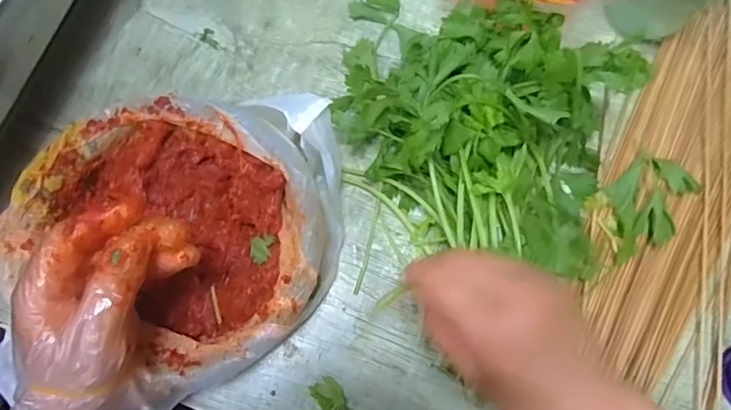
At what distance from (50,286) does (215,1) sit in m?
0.320

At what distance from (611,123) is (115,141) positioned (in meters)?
0.435

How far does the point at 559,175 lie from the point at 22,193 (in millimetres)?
435

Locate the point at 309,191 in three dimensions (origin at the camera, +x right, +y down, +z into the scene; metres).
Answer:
(-0.042, -0.010, 0.362)

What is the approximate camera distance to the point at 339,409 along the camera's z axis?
38.9 centimetres

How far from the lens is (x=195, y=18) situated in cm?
46.4

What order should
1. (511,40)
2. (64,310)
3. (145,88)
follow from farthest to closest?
(145,88)
(511,40)
(64,310)

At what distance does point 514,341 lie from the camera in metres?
0.265

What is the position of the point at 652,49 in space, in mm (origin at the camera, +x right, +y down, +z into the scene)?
(273, -148, 497)

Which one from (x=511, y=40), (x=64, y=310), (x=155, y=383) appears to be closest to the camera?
(x=64, y=310)

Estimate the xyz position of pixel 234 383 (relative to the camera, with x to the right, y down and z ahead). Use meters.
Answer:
(-0.107, 0.145, 0.389)

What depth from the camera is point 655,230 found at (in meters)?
0.436

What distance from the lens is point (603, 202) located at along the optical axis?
44.6cm

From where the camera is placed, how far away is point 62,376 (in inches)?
10.22

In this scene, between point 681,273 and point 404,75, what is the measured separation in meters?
0.292

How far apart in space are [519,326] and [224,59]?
350mm

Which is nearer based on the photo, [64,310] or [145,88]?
[64,310]

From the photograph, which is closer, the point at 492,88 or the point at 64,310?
the point at 64,310

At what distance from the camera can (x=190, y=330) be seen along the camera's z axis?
373 millimetres

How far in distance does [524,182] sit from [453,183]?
0.054m

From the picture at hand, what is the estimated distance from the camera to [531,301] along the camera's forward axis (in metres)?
0.269

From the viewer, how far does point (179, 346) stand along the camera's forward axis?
1.125 ft
